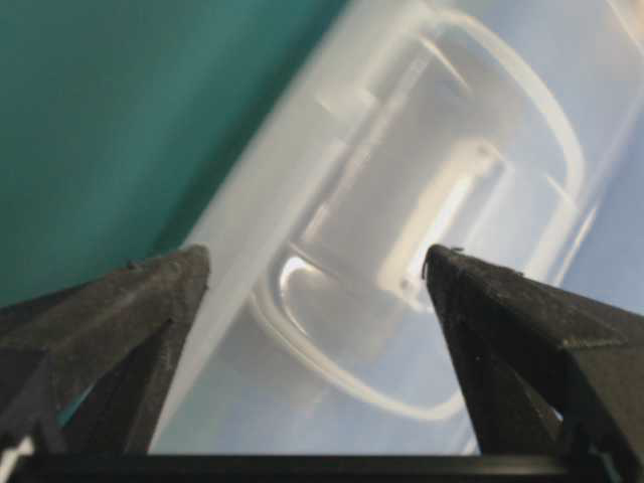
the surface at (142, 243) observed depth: 22 centimeters
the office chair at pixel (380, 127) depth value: Not visible
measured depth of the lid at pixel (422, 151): 26 centimeters
